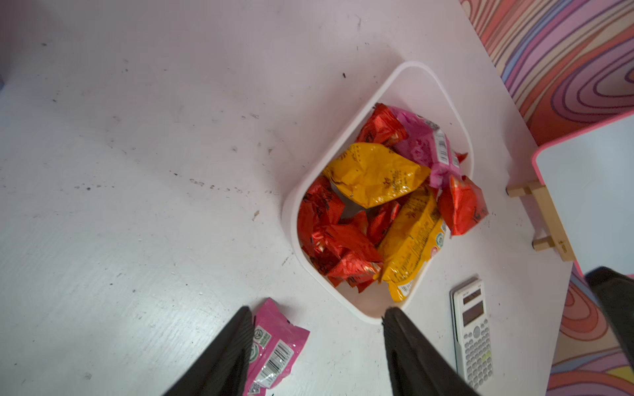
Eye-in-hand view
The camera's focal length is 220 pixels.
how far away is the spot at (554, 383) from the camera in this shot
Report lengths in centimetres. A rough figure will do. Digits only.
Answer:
55
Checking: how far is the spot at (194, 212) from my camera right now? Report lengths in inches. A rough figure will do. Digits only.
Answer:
8
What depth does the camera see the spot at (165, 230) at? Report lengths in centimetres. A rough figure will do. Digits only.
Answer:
19
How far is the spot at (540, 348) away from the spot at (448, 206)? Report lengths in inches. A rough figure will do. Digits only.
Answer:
22
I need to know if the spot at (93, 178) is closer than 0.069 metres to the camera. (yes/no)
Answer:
No
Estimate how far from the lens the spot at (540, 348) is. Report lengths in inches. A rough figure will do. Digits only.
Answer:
19
